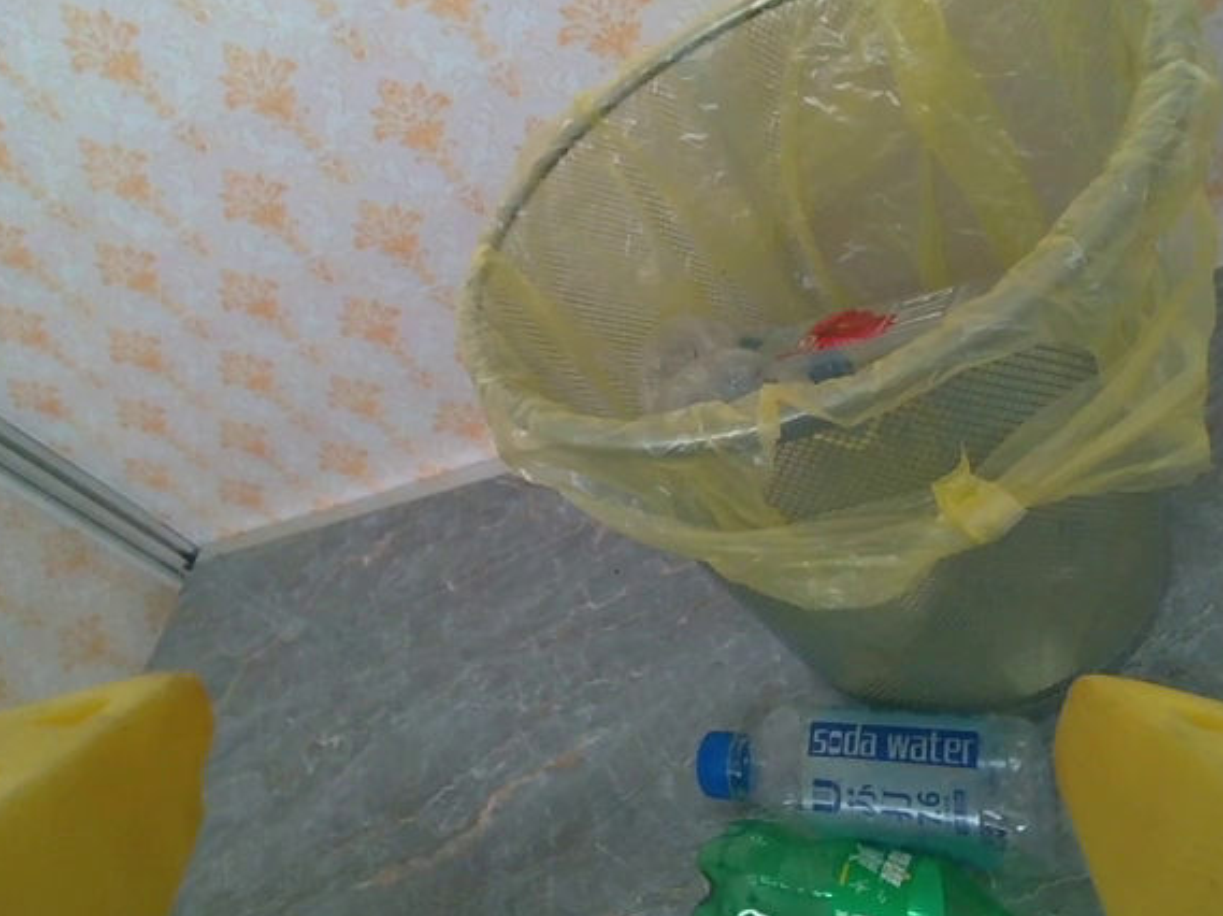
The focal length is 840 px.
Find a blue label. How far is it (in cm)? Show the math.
Pixel: (905, 745)
Opposite edges: (809, 737), (978, 750)
Apparent size = sqrt((978 - 809)^2 + (750 - 737)^2) = 169 px
Physical size ≈ 7.4 cm
Distance = focal length * physical size / apparent size = 840 * 7.4 / 169 = 36.8 cm
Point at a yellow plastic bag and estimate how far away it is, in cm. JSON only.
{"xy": [953, 106], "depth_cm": 36.7}
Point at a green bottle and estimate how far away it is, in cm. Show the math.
Pixel: (770, 874)
Opposite edges: (703, 871), (966, 871)
Apparent size = 966 - 703 = 263 px
Physical size ≈ 11.4 cm
Distance = focal length * physical size / apparent size = 840 * 11.4 / 263 = 36.4 cm
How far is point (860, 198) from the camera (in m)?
0.43
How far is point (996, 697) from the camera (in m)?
0.38
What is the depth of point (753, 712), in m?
0.47
